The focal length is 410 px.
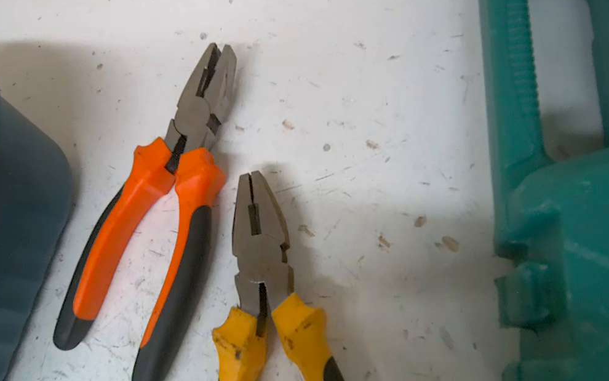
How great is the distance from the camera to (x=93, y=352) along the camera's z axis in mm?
191

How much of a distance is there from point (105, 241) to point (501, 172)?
0.561ft

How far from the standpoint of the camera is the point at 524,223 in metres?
0.132

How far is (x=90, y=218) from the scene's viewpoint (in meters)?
0.221

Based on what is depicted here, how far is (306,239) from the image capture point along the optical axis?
0.193 m

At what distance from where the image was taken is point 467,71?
0.209m

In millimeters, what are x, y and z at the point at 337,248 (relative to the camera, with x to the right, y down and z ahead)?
(14, 25, 188)

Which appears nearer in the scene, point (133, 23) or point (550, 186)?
point (550, 186)

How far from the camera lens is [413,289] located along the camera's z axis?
17.5 centimetres

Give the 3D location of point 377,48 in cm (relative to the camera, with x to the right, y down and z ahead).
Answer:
(3.5, -6.4, 22.5)

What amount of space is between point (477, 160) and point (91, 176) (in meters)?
0.201

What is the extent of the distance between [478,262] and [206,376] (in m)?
0.125

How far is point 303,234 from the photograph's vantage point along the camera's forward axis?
0.637 feet

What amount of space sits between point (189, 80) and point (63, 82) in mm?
107

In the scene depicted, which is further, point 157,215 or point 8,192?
point 157,215

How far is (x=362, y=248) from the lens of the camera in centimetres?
18.6

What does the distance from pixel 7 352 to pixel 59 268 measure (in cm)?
4.7

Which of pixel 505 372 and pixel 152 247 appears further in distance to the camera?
pixel 152 247

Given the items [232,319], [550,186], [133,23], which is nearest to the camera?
[550,186]

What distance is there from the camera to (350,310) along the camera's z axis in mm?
177

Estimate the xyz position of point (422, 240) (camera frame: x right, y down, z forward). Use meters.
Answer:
(0.049, 0.021, 0.183)

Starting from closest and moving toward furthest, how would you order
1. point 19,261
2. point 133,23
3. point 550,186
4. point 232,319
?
1. point 550,186
2. point 232,319
3. point 19,261
4. point 133,23

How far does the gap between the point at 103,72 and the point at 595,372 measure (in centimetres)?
27.5
